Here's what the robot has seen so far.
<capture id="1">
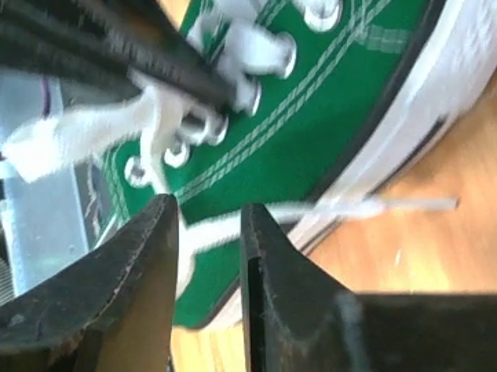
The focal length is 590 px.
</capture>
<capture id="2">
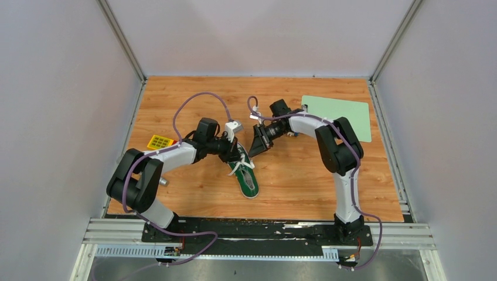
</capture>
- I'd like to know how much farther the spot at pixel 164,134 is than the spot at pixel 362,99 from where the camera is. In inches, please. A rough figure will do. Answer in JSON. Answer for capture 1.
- {"answer_in": 1}
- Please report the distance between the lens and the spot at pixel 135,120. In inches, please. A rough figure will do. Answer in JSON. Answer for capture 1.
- {"answer_in": 6}
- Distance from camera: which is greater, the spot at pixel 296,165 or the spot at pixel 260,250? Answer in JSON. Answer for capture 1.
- {"answer": "spot at pixel 296,165"}
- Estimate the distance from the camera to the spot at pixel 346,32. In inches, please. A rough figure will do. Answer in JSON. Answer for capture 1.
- {"answer_in": 6}
